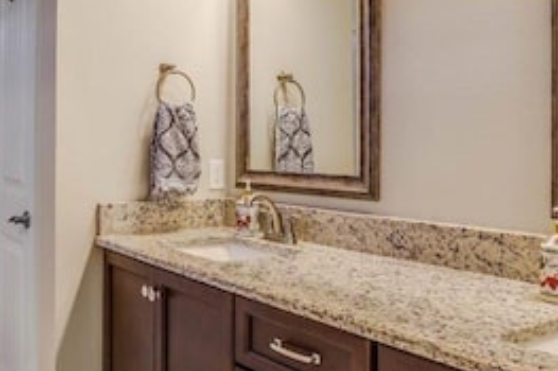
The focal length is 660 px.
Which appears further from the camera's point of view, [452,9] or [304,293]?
[452,9]

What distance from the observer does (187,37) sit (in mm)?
2430

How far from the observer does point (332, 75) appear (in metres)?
2.12

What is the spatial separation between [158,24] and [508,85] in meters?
1.28

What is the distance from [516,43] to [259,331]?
92 cm

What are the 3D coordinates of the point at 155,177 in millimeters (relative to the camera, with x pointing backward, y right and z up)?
(-2276, -433, 32)

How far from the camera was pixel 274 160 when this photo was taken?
236cm

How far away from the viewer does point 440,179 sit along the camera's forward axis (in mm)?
1794

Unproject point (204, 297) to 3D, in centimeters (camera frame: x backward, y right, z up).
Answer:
(-171, -19, -29)

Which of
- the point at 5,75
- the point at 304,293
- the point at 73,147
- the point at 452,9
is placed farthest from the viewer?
the point at 5,75

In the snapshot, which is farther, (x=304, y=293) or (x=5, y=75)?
(x=5, y=75)

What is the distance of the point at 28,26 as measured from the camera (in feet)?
8.02

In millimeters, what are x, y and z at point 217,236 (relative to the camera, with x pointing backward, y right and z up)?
(-2295, -218, -175)

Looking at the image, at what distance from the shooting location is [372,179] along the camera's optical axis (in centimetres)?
198

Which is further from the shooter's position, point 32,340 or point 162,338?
point 32,340

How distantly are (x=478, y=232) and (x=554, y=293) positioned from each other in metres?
0.33

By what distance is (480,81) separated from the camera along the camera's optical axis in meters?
1.69

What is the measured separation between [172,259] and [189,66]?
89cm

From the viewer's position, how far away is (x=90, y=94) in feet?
7.21

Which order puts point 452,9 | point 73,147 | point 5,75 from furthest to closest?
point 5,75, point 73,147, point 452,9

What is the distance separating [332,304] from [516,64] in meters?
0.76

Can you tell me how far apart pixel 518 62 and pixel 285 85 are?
2.95 feet

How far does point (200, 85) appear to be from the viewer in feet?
8.11
